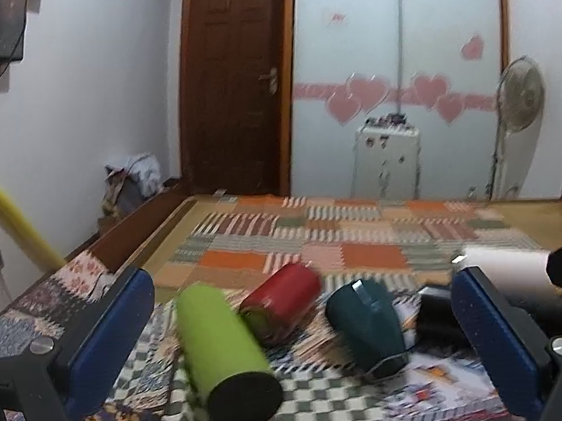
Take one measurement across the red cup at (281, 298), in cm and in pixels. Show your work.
Physical span ≈ 5.9 cm
Endpoints: (265, 280), (301, 322)
Span in the image = √((301 - 265)² + (322 - 280)²) = 55 px
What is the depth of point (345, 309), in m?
0.320
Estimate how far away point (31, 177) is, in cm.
114.7
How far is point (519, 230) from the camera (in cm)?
114.0
